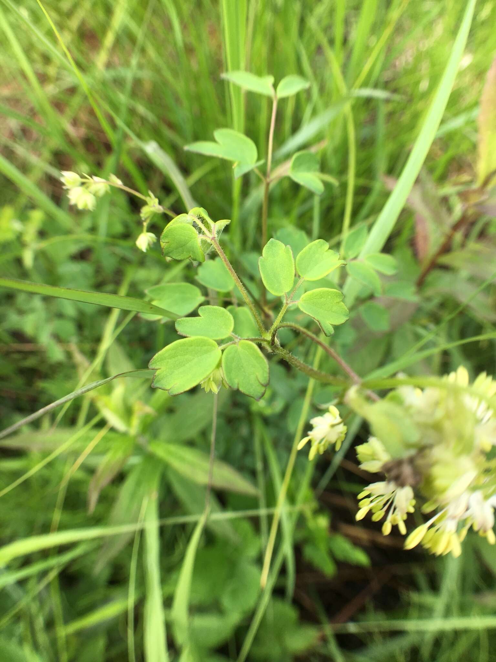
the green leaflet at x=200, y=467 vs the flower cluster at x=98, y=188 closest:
The flower cluster
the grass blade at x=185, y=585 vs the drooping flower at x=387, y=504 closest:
The drooping flower
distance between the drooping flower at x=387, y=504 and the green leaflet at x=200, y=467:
104mm
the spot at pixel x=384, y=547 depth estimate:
294mm
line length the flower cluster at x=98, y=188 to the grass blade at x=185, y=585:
153mm
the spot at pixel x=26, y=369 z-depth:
300mm
